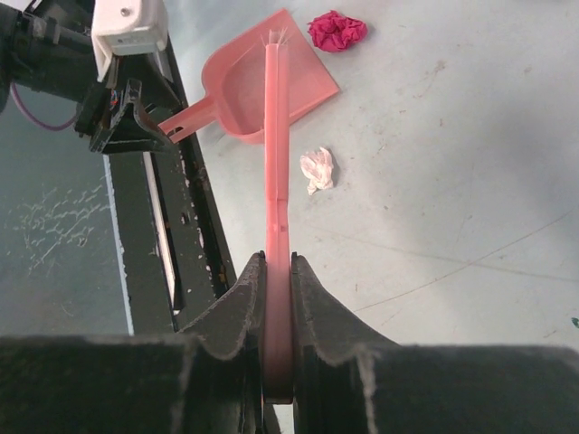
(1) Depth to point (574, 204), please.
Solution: 28.8 centimeters
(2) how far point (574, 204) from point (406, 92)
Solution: 16.8 centimeters
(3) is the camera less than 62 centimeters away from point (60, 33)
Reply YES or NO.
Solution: YES
